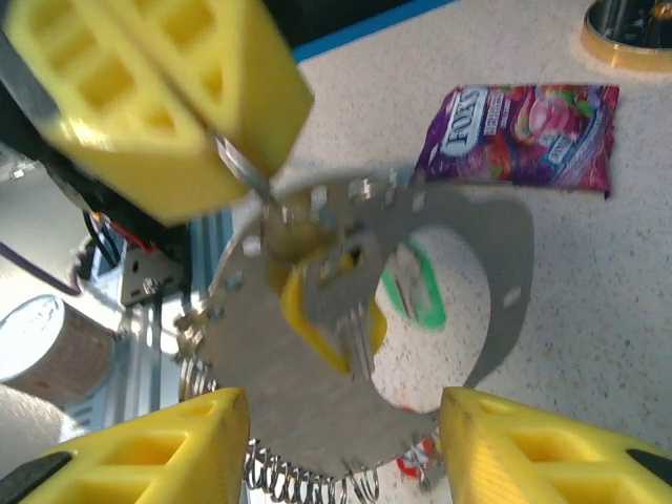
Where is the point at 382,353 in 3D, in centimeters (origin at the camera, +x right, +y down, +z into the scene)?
(3.3, 7.1, 30.1)

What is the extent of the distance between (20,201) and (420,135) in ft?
1.859

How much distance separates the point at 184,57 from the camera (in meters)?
0.076

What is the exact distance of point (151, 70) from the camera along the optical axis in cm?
7.6

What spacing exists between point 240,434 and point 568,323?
260 millimetres

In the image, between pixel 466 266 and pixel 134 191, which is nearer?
pixel 134 191

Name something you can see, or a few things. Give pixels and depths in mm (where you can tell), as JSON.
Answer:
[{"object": "red clip", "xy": [414, 463], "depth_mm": 248}, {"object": "green tag", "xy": [425, 296]}]

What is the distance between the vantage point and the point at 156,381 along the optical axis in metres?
0.338

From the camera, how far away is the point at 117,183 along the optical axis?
0.083 m

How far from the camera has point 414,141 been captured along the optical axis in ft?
1.415

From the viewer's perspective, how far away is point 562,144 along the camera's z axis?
0.337 meters

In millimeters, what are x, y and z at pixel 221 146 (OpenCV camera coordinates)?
(-20, -19, 70)

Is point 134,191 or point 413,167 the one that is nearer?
point 134,191

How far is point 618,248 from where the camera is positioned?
300 mm

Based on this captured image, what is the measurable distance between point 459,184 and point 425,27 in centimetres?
31.6

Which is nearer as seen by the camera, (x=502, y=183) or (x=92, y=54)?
(x=92, y=54)

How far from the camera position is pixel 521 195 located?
0.352 m

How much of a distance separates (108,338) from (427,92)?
0.419 metres
